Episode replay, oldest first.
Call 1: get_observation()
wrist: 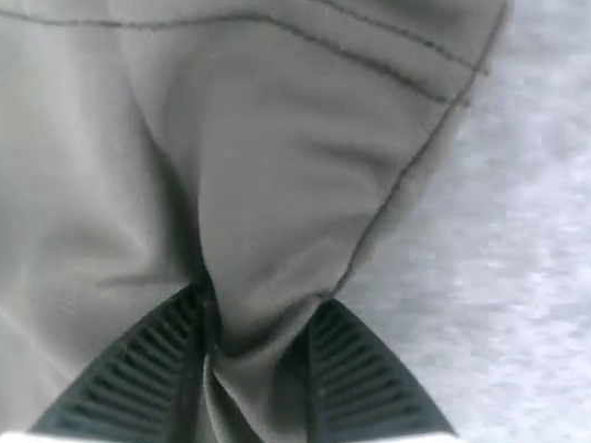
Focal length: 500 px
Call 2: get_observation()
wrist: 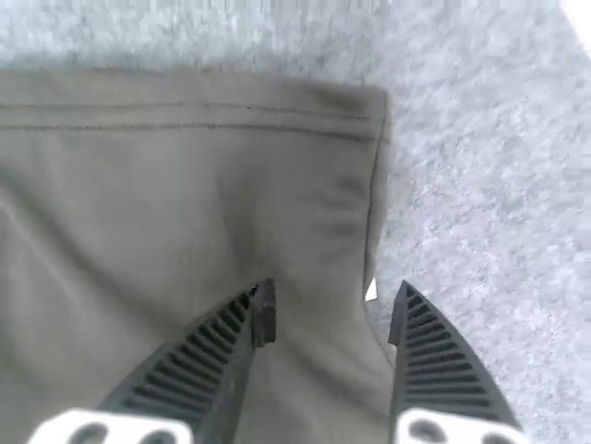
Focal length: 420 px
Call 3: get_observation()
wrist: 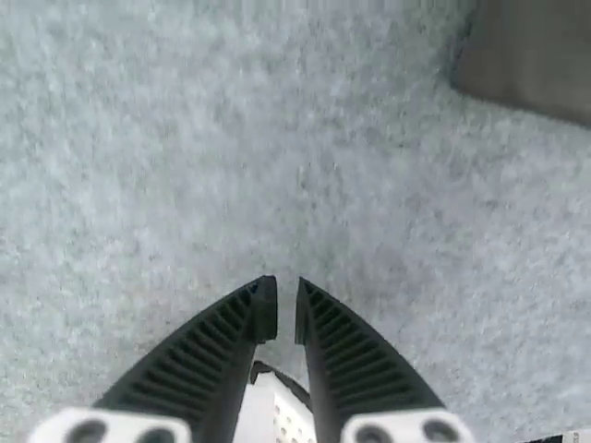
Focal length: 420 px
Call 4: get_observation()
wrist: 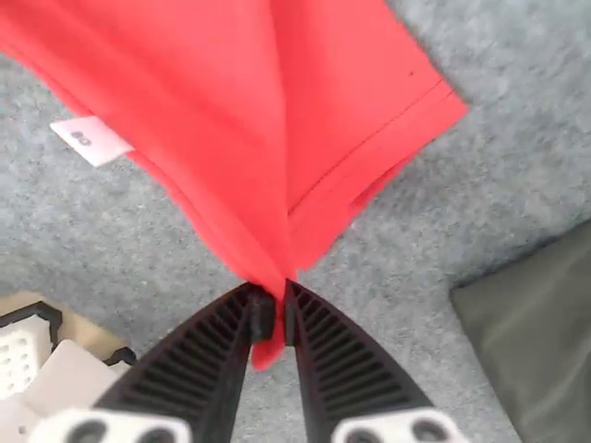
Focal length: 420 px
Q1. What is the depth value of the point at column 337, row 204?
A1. ~7.9 in

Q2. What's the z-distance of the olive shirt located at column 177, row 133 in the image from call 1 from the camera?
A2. ~5.0 in

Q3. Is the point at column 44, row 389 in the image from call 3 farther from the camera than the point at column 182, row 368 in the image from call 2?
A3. yes

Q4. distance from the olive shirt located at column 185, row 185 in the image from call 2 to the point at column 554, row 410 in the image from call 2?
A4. ~8.0 in

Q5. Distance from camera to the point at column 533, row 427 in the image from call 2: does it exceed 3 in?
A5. yes

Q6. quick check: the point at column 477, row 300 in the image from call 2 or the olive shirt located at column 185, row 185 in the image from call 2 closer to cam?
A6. the olive shirt located at column 185, row 185 in the image from call 2

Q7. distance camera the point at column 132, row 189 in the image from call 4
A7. ~8.5 in

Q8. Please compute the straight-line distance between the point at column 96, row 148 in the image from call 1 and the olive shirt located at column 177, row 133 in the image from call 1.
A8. ~0.9 in

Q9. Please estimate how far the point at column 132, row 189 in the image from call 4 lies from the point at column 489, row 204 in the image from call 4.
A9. ~7.5 in

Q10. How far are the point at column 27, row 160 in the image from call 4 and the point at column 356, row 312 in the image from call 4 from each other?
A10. ~7.6 in

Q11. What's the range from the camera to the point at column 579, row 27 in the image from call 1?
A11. ~4.9 in

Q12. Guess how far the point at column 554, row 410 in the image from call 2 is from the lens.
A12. ~8.0 in

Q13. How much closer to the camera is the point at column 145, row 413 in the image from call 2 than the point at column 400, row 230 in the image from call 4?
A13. 6.0 in

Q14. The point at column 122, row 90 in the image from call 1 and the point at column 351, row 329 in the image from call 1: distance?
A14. ~3.2 in

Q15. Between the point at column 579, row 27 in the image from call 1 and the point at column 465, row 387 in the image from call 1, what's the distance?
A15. ~4.4 in

